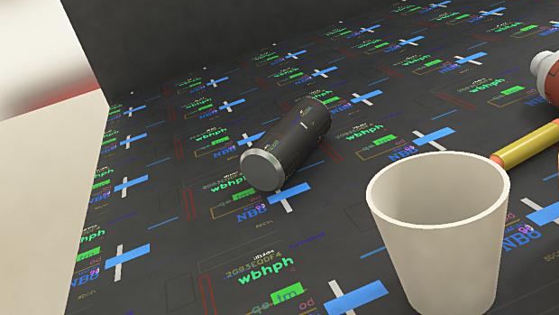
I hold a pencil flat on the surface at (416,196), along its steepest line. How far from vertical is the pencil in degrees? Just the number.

9

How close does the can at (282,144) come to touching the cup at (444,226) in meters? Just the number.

0.168

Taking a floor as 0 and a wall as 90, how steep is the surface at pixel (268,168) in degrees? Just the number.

90

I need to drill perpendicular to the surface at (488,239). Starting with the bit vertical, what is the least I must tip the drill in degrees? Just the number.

81

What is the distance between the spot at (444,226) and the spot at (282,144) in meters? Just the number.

0.256

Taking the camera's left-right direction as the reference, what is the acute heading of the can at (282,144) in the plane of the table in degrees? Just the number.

61

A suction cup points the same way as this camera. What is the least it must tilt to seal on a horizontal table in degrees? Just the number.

64

